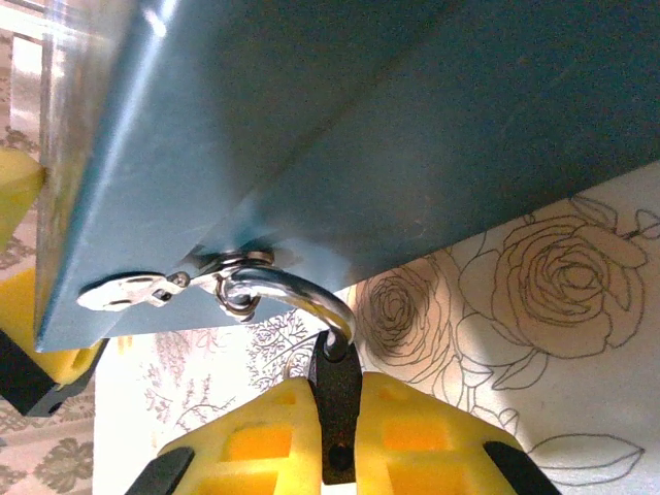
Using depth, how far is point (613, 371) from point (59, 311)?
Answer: Approx. 10.8cm.
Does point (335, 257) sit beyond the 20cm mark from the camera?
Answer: No.
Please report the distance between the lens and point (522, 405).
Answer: Approx. 7.8cm.
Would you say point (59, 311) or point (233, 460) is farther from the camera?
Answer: Point (59, 311).
